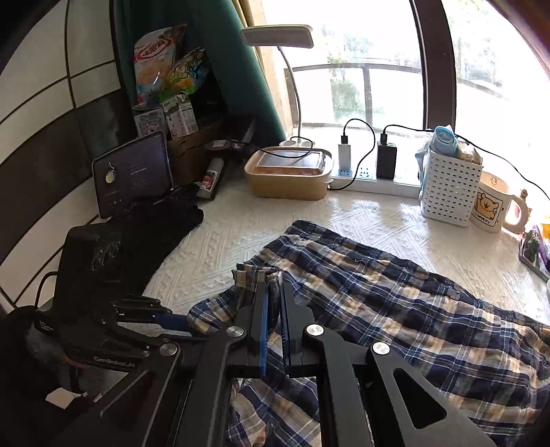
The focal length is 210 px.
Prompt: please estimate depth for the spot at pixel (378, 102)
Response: 141.3 centimetres

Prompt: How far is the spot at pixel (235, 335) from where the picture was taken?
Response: 7.2 centimetres

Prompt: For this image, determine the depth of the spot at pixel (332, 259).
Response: 22.8 centimetres

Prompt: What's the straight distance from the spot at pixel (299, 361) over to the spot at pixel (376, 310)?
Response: 14.3 centimetres

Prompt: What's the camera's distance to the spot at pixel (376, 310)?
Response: 17.1 centimetres

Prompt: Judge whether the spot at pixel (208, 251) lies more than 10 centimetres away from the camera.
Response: yes

